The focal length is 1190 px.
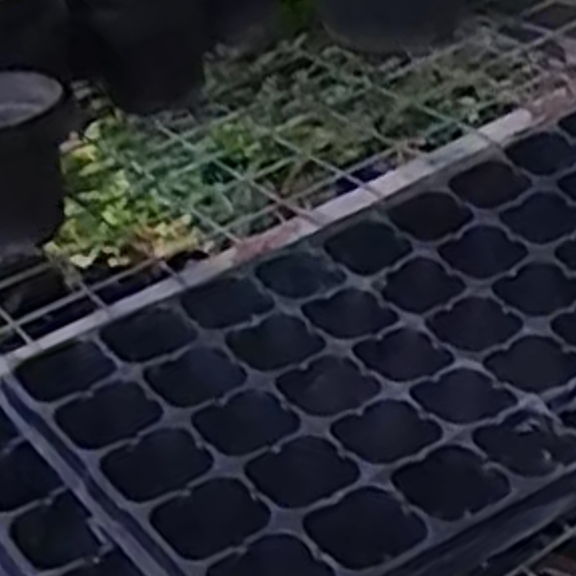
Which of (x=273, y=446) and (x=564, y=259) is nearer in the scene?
(x=273, y=446)

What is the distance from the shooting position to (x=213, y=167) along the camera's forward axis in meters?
2.712

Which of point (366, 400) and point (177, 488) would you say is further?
point (366, 400)

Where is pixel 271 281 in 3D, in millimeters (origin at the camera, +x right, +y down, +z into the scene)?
(-10, -3, 738)

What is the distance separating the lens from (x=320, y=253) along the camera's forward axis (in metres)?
0.758

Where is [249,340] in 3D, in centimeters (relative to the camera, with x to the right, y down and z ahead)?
(-2.1, 3.0, 68.4)

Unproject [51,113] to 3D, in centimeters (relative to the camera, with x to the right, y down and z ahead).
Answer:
(-17.1, -12.6, 90.6)

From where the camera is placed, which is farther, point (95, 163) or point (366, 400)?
point (95, 163)

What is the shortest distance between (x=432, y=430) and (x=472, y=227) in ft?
0.670

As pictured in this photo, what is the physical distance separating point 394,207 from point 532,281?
0.128 m

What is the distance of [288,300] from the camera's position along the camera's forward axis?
71.9 cm

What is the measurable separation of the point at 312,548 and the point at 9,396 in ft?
0.655

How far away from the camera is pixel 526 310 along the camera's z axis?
69.7 cm

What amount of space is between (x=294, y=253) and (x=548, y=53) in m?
0.486

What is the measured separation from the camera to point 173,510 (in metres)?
0.563

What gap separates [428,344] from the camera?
26.66 inches

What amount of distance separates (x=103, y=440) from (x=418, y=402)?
0.539 ft

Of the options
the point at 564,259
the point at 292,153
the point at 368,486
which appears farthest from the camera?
the point at 292,153

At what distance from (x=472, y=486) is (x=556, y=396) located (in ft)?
0.311

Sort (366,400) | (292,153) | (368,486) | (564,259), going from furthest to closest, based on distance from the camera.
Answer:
(292,153) → (564,259) → (366,400) → (368,486)

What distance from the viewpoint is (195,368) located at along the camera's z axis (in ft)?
2.184

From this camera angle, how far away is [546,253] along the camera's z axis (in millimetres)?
740

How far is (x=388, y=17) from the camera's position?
1175mm
